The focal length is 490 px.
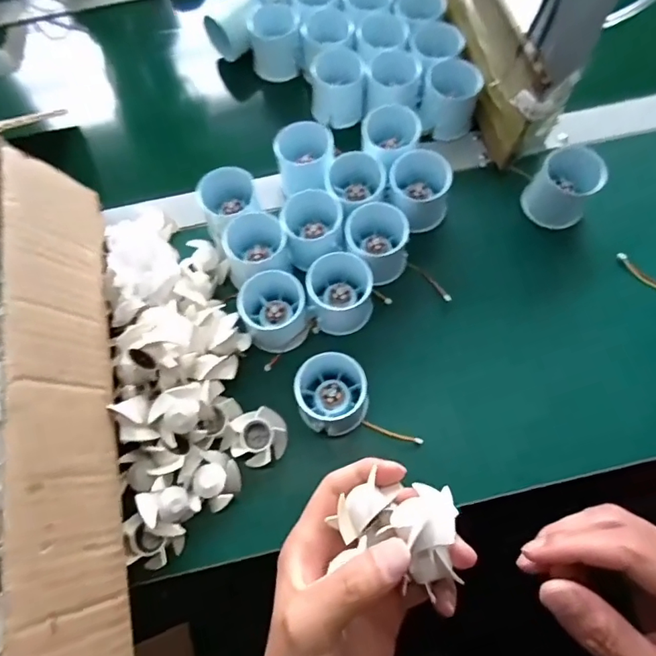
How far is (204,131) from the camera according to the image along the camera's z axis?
0.92 meters

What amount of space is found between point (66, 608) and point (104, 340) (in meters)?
0.18

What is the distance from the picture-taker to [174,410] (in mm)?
364

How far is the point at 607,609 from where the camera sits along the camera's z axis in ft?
0.76

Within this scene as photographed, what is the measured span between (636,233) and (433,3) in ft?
1.18

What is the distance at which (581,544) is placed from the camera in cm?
23.9

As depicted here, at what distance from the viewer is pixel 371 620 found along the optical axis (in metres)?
0.29

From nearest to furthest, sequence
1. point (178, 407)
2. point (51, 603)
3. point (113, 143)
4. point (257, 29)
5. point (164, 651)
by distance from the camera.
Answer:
point (51, 603)
point (178, 407)
point (257, 29)
point (164, 651)
point (113, 143)

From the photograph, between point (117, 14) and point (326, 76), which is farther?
point (117, 14)

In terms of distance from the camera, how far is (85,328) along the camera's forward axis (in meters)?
0.36

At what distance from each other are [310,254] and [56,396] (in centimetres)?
22.2

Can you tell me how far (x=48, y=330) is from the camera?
0.33 meters

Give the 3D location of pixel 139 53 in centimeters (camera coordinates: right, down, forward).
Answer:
(-29.8, -43.5, 78.3)

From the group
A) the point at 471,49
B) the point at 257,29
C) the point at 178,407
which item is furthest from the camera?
the point at 257,29

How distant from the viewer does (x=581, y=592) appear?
0.23 metres

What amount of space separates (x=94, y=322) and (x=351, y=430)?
21.4cm

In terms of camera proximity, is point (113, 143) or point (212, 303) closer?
point (212, 303)

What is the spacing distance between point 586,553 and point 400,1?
1.764 feet

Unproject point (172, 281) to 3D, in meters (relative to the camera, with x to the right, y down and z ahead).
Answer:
(-0.135, -0.040, 0.429)

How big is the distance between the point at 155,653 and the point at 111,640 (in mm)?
446

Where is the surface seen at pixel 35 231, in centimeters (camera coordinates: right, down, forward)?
(-20.6, -6.8, 34.7)

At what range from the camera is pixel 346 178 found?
0.46 meters

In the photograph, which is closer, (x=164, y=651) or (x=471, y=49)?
(x=471, y=49)
